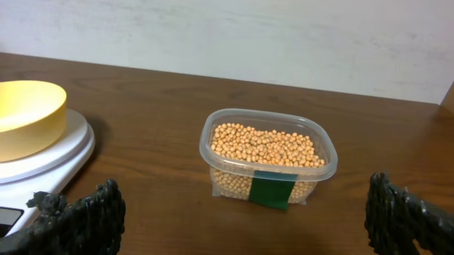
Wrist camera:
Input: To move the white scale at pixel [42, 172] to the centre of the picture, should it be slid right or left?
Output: Right.
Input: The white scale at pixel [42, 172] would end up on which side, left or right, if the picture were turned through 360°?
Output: Left.
